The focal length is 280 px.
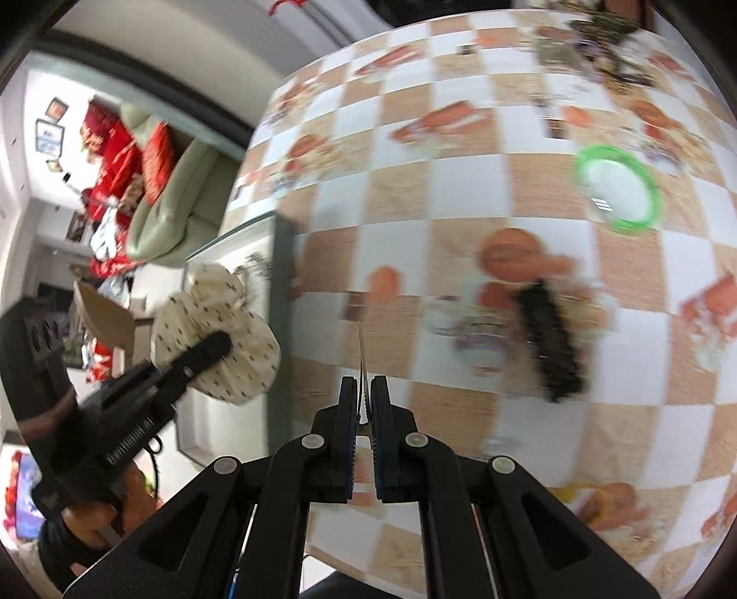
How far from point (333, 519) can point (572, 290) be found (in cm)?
27.5

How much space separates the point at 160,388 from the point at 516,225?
254 mm

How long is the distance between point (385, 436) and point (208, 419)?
1.138ft

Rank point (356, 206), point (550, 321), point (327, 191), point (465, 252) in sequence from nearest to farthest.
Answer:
point (550, 321) < point (465, 252) < point (356, 206) < point (327, 191)

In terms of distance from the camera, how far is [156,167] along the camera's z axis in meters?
0.981

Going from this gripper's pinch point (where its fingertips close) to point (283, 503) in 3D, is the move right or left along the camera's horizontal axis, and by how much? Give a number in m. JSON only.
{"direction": "left", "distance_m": 0.018}

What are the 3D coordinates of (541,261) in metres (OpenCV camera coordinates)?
(0.127, -0.038, 0.167)

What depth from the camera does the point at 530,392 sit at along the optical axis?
15.9 cm

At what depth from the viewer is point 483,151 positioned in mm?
200

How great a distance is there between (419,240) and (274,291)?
0.141 metres

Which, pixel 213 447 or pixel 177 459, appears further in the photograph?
pixel 177 459

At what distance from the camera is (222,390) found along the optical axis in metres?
0.168

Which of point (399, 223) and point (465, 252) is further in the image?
point (399, 223)

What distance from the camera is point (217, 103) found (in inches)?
28.12

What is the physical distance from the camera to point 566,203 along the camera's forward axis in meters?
0.159

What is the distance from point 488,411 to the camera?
17.2 centimetres

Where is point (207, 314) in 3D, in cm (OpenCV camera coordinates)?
(-9.8, 0.0, 16.2)

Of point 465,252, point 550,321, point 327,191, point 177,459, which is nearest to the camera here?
point 550,321

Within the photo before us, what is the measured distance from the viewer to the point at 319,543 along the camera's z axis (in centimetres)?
21.3

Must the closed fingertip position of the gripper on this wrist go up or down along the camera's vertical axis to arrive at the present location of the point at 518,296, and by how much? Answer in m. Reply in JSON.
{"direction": "up", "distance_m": 0.049}

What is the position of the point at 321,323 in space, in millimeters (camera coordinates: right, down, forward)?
(-37, 8, 259)

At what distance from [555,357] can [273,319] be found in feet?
0.759

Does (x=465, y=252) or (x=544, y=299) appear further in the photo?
(x=465, y=252)

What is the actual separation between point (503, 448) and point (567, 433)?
47 millimetres

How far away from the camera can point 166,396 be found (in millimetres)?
118

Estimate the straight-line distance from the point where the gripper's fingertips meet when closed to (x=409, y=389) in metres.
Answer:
0.085

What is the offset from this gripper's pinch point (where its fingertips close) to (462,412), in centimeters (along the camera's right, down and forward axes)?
(6.9, 3.1, 5.2)
